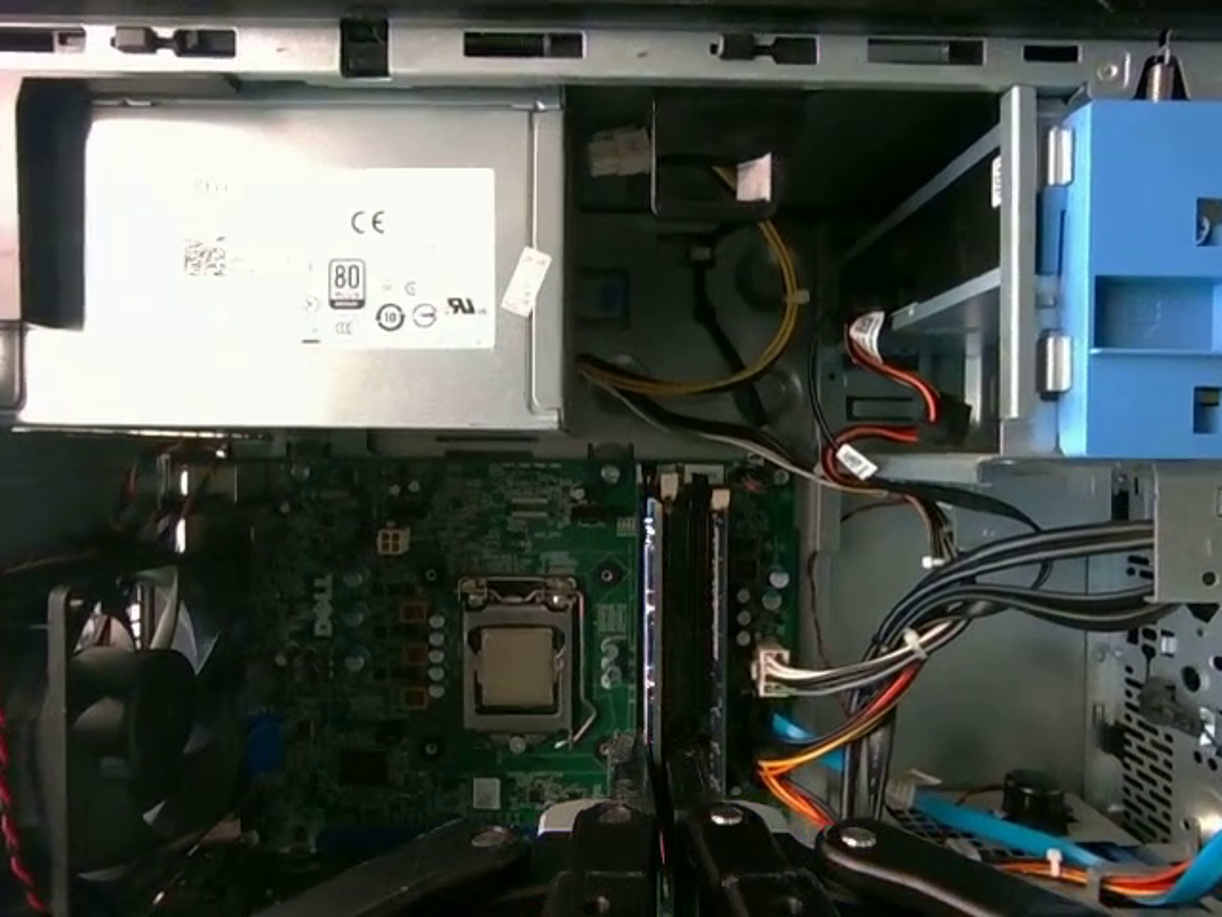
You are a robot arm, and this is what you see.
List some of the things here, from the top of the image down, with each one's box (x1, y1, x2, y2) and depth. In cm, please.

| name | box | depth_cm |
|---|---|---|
| white cable connector | [586, 128, 653, 178] | 24.2 |
| yellow wire | [579, 170, 802, 397] | 27.9 |
| green motherboard | [242, 457, 798, 850] | 31.6 |
| black cable bundle | [844, 522, 1178, 816] | 26.5 |
| black cooling fan | [34, 569, 242, 875] | 21.8 |
| white cable connector | [750, 640, 790, 697] | 30.2 |

